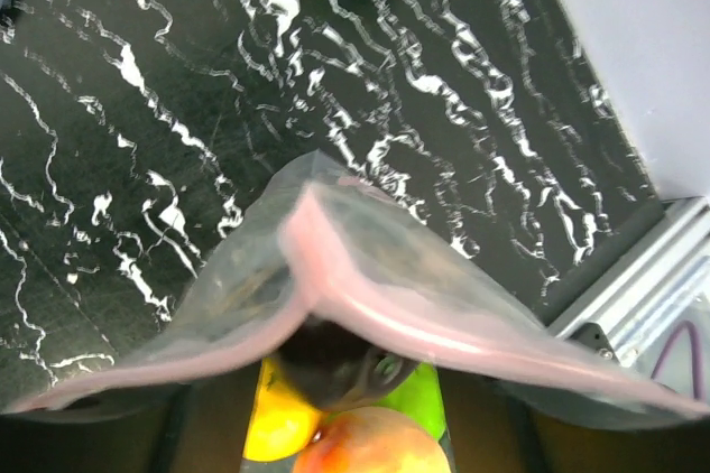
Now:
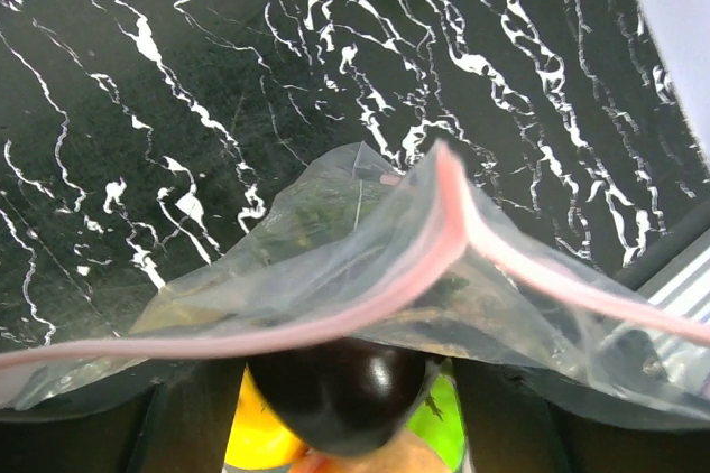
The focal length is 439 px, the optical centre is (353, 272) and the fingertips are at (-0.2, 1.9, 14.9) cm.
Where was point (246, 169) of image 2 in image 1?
[224, 183]
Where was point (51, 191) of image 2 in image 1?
[41, 205]
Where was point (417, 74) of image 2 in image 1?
[379, 94]
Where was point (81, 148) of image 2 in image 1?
[70, 165]
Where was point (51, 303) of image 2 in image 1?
[42, 310]
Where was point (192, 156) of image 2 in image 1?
[174, 171]
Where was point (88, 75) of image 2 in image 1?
[76, 100]
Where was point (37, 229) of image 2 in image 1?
[28, 241]
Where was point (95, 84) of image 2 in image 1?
[83, 108]
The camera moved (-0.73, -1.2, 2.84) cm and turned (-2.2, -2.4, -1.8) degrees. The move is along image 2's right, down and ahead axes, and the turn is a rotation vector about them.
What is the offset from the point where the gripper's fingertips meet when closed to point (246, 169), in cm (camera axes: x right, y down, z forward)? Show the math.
Same point in image 1: (224, 183)
Lens distortion: small
With the camera's turn undone = (224, 183) rotated by (2.2, 2.4, 1.8) degrees = (246, 163)
Parallax in y = 163 - 169 = -6 px, too small to triangulate
Depth ≈ 30.7 cm
Right of the camera = (x - centre x) * depth / focal length = (246 - 353) * 30.7 / 439 = -7.5 cm
Down from the camera = (y - centre y) * depth / focal length = (169 - 272) * 30.7 / 439 = -7.2 cm
Offset = (right, down, depth) - fingertips = (-7.5, -7.2, 30.7) - (-0.2, 1.9, 14.9) = (-7.3, -9.1, 15.8) cm
Between the fingers? no
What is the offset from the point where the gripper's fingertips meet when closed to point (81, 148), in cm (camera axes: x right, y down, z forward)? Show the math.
Same point in image 1: (70, 165)
Lens distortion: small
With the camera's turn undone = (70, 165) rotated by (2.2, 2.4, 1.8) degrees = (96, 141)
Parallax in x = 96 - 81 = 15 px
Pixels from centre = 96 - 353 = -257 px
Depth = (focal length * move right - pixels from centre * move ahead) / parallax = (439 * (-0.73) - (-257) * 2.84) / 15 = (-320.47 - (-729.88)) / 15 = 409.41 / 15 = 27.3 cm
Right of the camera ≈ -17.2 cm
Down from the camera ≈ -7.8 cm
Offset = (right, down, depth) - fingertips = (-17.2, -7.8, 27.3) - (-0.2, 1.9, 14.9) = (-17.0, -9.7, 12.4) cm
Between the fingers? no
